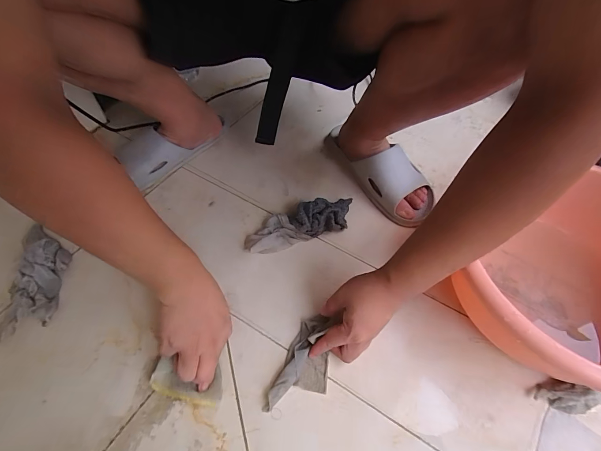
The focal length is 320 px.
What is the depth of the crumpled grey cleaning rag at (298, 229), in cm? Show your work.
Opposite edges: (244, 240), (349, 207)
Actual span ≈ 17.5 cm
Span in the image = √((349 − 244)² + (240 − 207)²) = 110 px
Depth = focal length × actual span / span in the image = 320 × 17.5 / 110 = 50.9 cm
